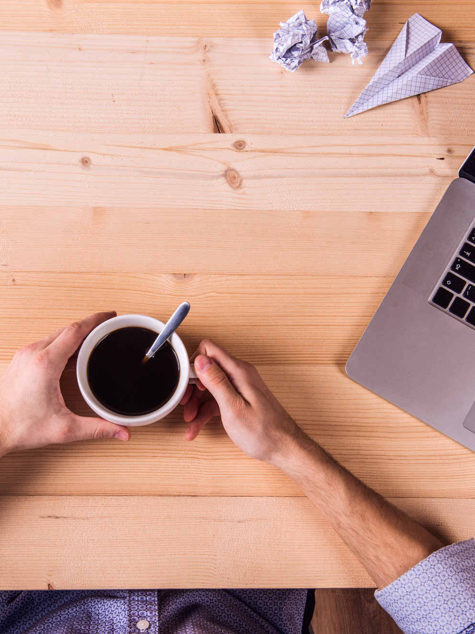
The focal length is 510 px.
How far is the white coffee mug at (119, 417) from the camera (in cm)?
62.6
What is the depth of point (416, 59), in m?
0.813
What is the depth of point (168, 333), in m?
0.598
